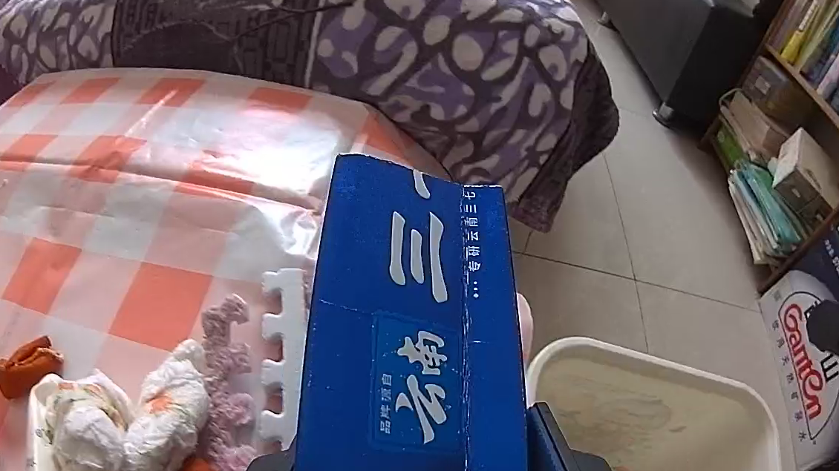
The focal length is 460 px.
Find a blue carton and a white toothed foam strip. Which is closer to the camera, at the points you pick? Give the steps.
Blue carton: pixel (410, 410), depth: about 10.0 cm
White toothed foam strip: pixel (287, 323), depth: about 23.8 cm
Comparison: 10.0 < 23.8
Answer: blue carton
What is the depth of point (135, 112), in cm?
32.8
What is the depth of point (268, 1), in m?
0.370
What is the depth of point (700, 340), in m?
0.659
